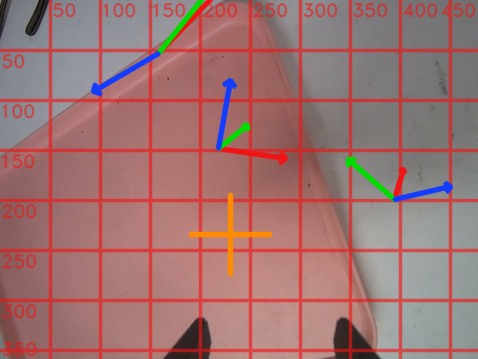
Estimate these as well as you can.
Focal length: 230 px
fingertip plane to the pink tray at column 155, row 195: 12.3 cm
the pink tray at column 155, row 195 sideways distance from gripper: 10.5 cm to the left
